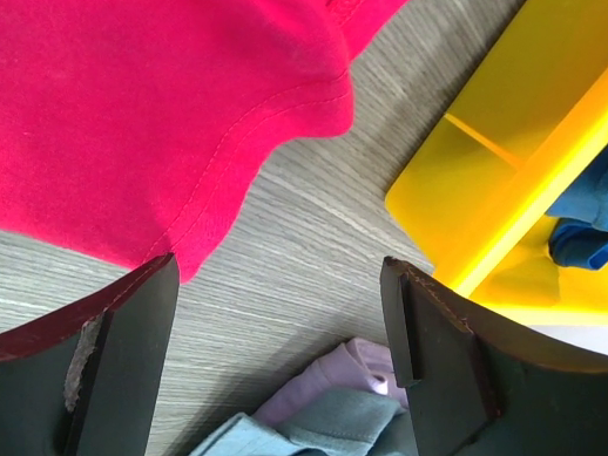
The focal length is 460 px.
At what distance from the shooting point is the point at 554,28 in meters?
0.161

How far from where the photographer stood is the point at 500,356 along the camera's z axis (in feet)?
0.239

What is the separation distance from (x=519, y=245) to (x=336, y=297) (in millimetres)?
142

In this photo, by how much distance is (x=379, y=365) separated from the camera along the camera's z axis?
0.989 feet

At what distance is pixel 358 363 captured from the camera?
0.846 feet

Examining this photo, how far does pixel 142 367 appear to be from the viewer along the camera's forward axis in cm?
11.4

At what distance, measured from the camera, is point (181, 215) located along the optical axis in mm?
155

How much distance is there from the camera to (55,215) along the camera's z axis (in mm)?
132

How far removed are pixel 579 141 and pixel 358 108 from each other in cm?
7.3

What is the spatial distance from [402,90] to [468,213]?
0.174 ft

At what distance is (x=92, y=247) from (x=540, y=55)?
0.167 meters

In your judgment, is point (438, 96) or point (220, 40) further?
point (438, 96)

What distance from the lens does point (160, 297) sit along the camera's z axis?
0.417 ft

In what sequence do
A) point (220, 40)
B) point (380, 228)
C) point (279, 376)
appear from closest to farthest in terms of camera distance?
point (220, 40)
point (380, 228)
point (279, 376)

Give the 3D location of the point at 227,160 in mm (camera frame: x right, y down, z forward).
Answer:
(-25, -23, 151)

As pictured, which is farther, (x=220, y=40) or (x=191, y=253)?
(x=191, y=253)

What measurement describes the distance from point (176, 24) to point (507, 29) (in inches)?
5.13

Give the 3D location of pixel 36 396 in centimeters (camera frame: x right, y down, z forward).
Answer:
(-3.9, 2.5, 6.7)

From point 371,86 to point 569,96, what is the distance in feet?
0.214

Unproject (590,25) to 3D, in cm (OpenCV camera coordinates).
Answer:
(9.5, -6.7, 15.1)

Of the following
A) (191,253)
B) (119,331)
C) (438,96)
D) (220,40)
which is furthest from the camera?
(438,96)

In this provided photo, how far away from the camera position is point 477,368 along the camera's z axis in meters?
0.081

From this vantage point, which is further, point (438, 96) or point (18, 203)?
point (438, 96)
